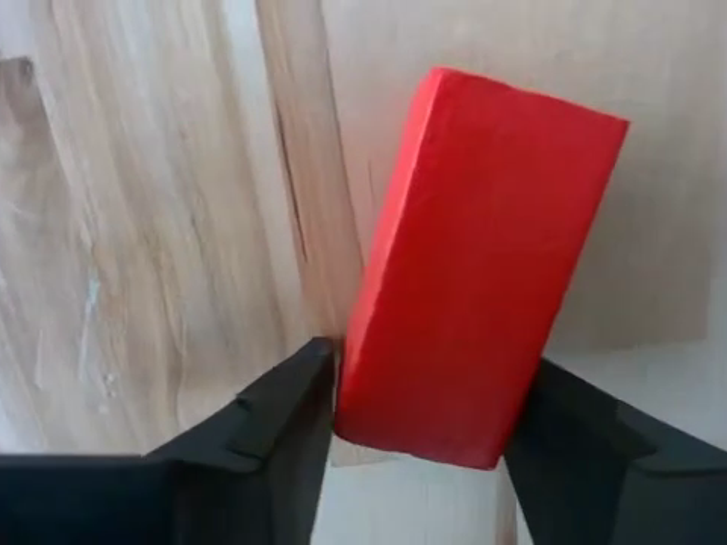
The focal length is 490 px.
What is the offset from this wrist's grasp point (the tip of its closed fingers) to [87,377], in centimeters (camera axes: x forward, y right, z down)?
(0.2, -7.5, 0.4)

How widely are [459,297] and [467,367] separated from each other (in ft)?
0.04

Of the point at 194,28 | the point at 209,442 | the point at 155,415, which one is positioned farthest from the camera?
the point at 155,415

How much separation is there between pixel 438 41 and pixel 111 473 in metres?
0.09

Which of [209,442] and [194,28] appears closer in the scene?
[209,442]

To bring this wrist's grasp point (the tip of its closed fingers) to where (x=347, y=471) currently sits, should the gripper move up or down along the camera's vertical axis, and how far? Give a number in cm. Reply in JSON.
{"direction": "down", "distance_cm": 2.8}

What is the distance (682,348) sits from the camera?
10.9 centimetres

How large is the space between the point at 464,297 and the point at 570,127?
2.8 centimetres

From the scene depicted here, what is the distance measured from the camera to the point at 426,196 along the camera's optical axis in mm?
71

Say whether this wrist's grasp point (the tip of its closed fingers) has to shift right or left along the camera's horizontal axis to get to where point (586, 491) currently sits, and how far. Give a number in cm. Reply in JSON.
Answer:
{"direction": "right", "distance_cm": 1.9}

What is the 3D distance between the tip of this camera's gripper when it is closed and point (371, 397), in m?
0.03

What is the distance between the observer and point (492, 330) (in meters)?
0.08

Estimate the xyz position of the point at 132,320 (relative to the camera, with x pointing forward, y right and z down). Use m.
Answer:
(0.108, -0.050, 0.010)

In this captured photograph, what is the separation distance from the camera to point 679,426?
11.4 centimetres

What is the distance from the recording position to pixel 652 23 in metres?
0.09

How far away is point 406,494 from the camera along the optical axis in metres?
0.12

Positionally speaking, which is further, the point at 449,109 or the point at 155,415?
the point at 155,415

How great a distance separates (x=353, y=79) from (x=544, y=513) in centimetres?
8.5

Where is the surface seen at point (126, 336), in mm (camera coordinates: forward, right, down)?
(109, -52, 14)

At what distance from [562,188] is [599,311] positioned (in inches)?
1.91

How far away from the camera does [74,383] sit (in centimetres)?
11.2

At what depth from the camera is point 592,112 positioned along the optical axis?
6.7 centimetres

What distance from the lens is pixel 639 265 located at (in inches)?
4.09

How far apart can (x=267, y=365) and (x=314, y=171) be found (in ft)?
0.14

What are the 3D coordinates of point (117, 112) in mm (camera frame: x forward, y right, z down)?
(97, -48, -31)

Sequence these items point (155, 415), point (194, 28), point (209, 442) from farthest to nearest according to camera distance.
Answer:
point (155, 415)
point (194, 28)
point (209, 442)
